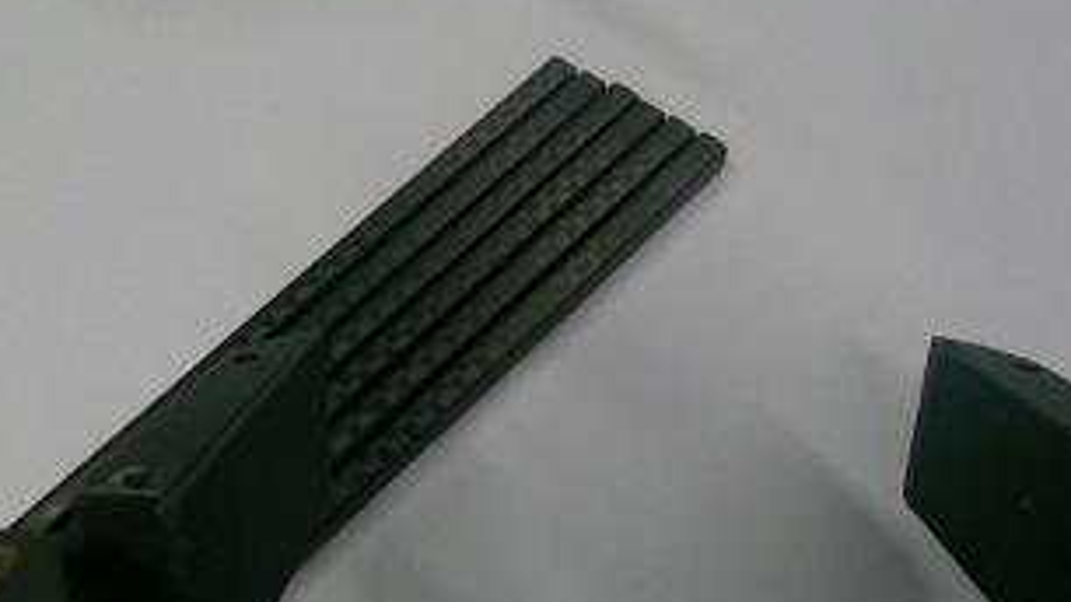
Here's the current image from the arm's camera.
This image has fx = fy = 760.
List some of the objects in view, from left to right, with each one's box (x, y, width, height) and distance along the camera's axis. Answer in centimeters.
- black carbon fiber strip: [276, 74, 326, 262], 12.9 cm
- black carbon fiber strip: [322, 136, 402, 400], 12.7 cm
- black carbon fiber strip: [332, 122, 361, 347], 12.1 cm

